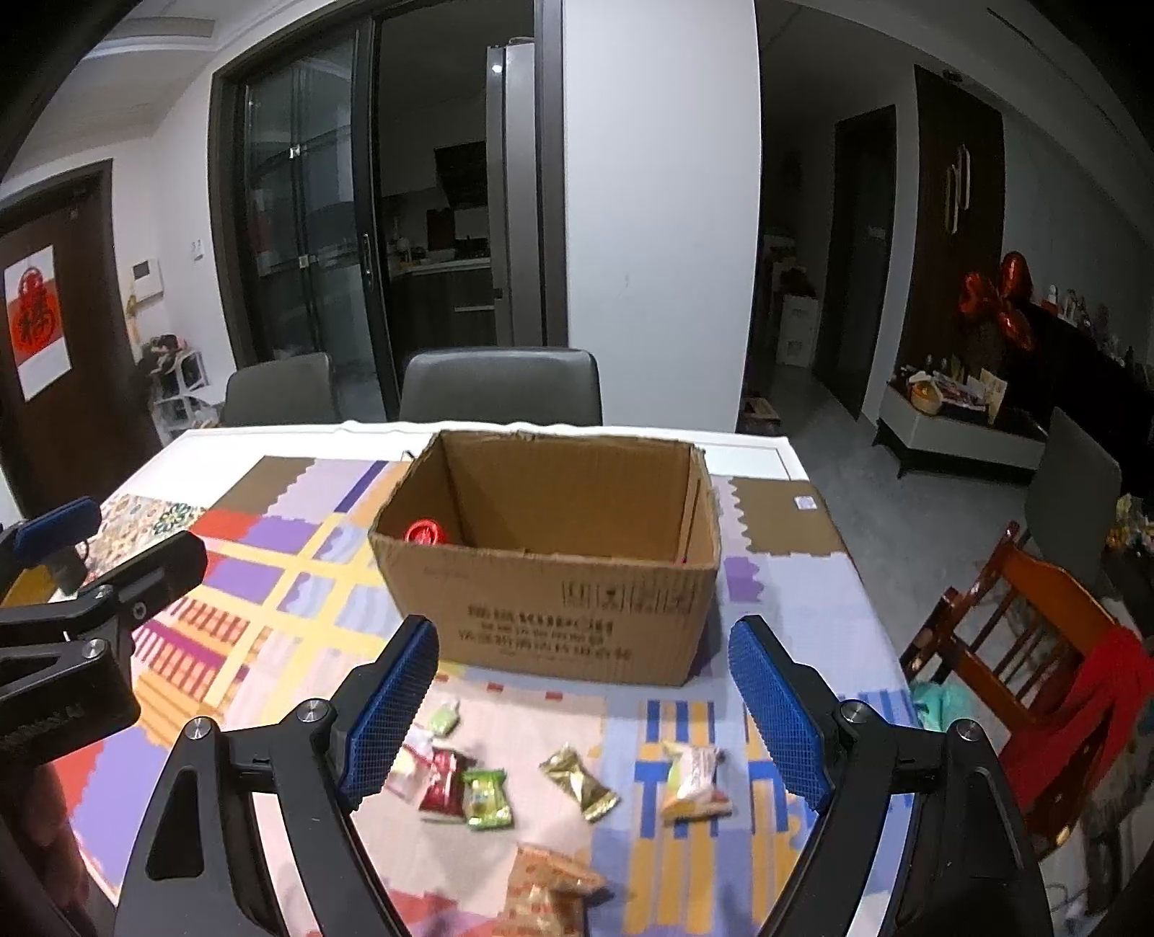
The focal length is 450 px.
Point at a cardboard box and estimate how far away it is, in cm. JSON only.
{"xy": [578, 567], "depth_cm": 25.9}
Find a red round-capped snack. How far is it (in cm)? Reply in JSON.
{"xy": [423, 532], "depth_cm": 29.4}
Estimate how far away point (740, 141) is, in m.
0.951
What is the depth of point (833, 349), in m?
2.846
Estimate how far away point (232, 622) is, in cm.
37.7
